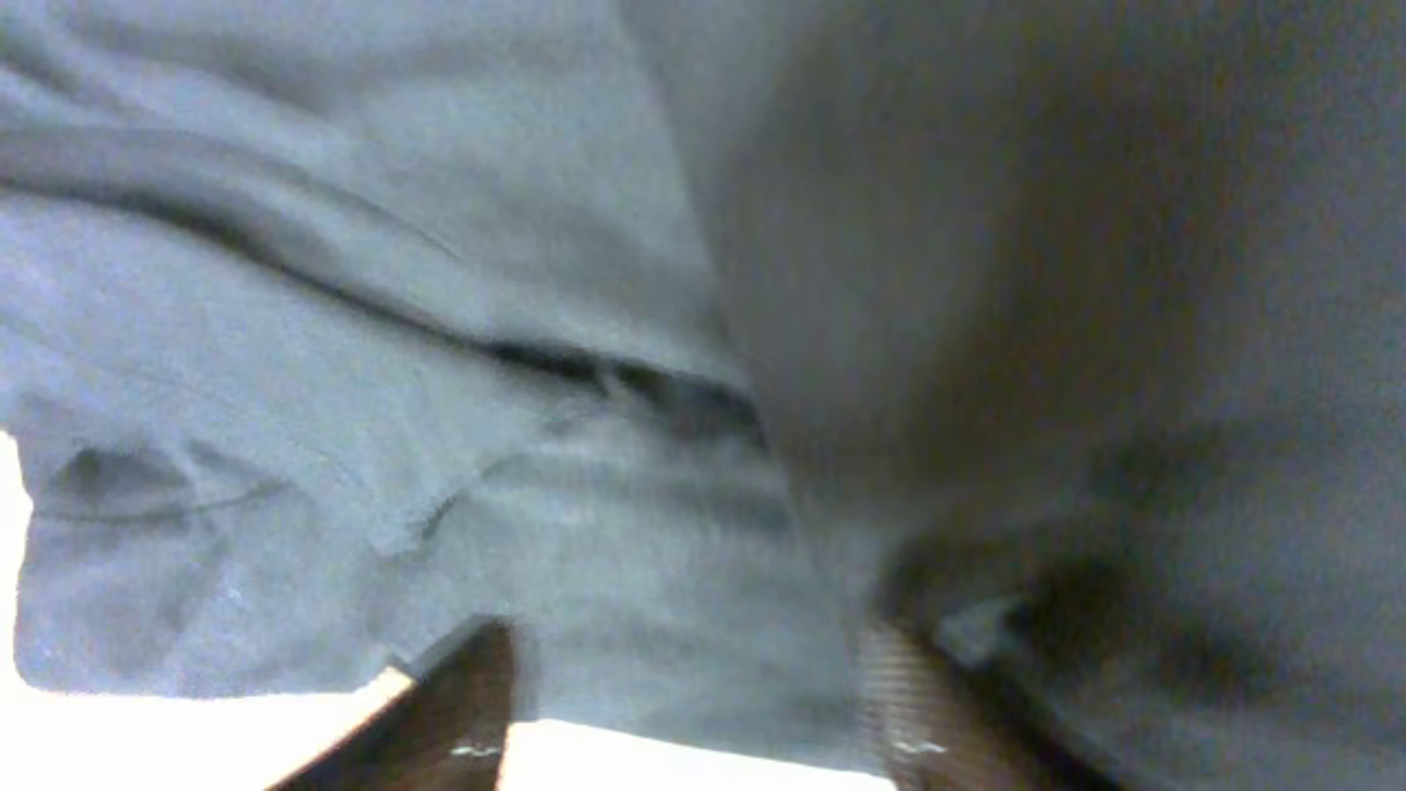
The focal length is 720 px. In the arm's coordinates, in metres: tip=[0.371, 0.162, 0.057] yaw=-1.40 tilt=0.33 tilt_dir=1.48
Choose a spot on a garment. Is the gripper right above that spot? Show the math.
Garment: at (436, 249)
Spot straight below the gripper: (785, 476)
Offset right in the image ≈ -0.074 m
Offset up in the image ≈ 0.042 m
Image right, in the arm's axes = (cos(yaw), sin(yaw)) = (cos(-1.40), sin(-1.40)) = (0.170, -0.985)
Image up, in the arm's axes = (-sin(yaw), cos(yaw)) = (0.985, 0.170)
Move = offset right × image right + offset up × image up = -0.074 × (0.170, -0.985) + 0.042 × (0.985, 0.170) = (0.029, 0.080) m
Goal = tip + move = (0.371, 0.162) + (0.029, 0.080) = (0.400, 0.242) m
Length of the move = √(0.029² + 0.080²) = 0.085 m
Lined up (within 0.02 m)? 0.085 ≥ 0.02, so no
